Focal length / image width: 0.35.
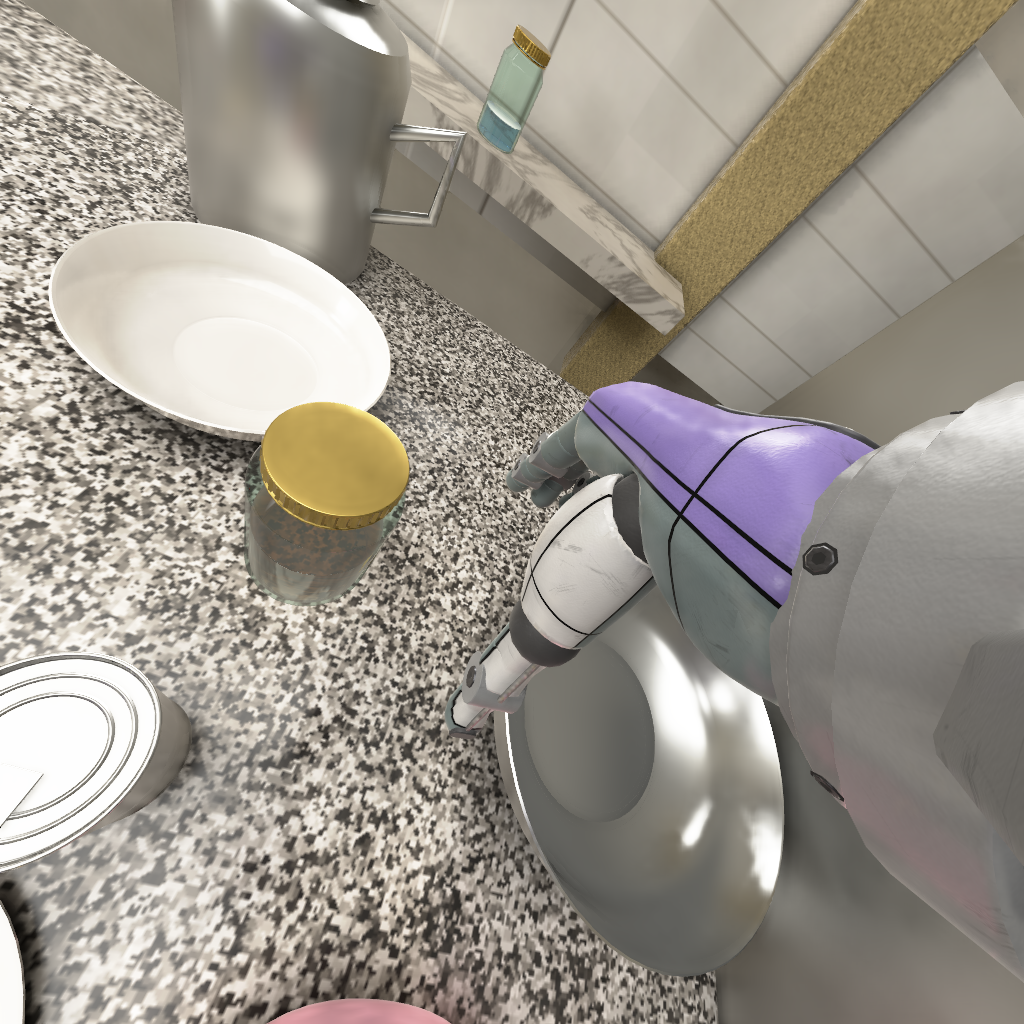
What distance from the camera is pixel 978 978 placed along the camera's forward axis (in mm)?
257

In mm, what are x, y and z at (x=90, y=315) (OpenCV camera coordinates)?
(-350, -163, 332)

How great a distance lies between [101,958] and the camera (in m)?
0.215

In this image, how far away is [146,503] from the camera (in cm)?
32.0

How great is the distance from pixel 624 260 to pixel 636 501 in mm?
822

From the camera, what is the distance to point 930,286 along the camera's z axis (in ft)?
2.667

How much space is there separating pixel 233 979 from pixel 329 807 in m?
0.087

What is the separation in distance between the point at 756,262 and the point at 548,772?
3.367 feet

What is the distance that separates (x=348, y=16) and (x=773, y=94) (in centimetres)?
71.1

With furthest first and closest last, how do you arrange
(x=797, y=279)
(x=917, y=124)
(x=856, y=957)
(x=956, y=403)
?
(x=797, y=279), (x=917, y=124), (x=956, y=403), (x=856, y=957)

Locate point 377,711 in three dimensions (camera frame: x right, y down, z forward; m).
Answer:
(-0.112, 0.166, 0.334)

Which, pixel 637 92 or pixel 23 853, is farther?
pixel 637 92

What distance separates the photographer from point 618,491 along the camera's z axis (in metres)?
0.091

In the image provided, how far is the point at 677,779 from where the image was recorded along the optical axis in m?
0.427

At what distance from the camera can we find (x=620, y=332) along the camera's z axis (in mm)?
969

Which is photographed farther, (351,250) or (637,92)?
(637,92)

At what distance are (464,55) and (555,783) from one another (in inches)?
44.36

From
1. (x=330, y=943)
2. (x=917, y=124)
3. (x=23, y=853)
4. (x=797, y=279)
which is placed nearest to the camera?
(x=23, y=853)

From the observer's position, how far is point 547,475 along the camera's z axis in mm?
186

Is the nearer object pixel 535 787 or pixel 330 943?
pixel 330 943

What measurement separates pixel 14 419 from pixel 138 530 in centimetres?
12.2

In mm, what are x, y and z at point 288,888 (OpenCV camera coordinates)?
(-146, 246, 261)

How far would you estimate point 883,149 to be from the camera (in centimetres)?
68.7
